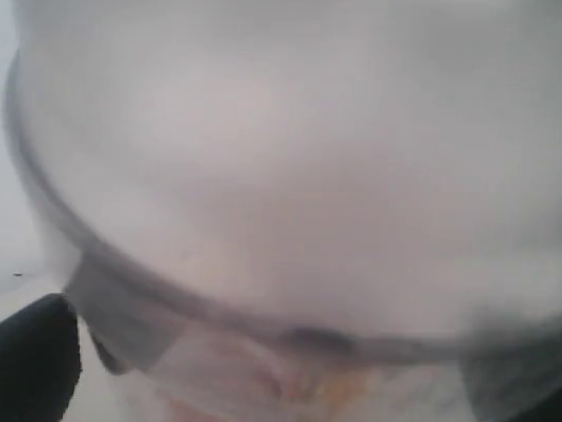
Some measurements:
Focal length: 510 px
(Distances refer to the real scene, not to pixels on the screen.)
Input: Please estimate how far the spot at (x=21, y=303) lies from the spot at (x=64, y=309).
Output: 10.6cm
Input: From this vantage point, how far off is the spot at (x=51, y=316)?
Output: 10.2cm
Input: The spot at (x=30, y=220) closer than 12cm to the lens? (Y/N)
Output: N
